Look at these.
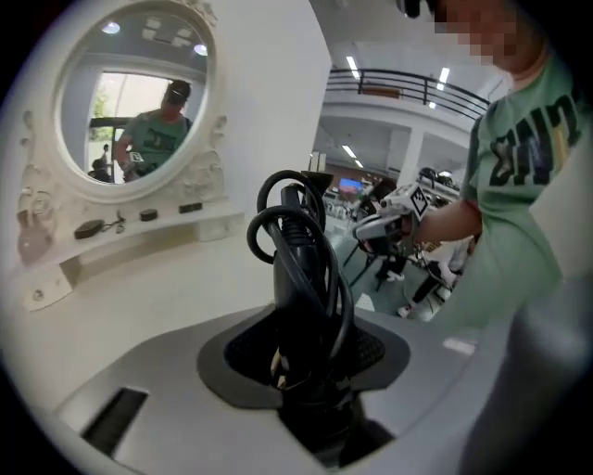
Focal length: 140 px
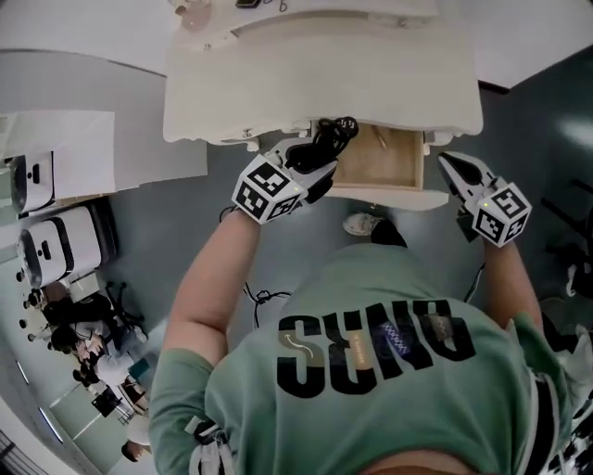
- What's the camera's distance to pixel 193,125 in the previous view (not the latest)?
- 31.5 centimetres or so.
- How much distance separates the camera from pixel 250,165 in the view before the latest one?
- 58.3 centimetres or so.
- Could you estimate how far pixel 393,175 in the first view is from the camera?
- 436.3 centimetres, roughly.
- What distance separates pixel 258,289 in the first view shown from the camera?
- I'd estimate 30.8 centimetres.
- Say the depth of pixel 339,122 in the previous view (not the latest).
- The depth is 353.5 centimetres.
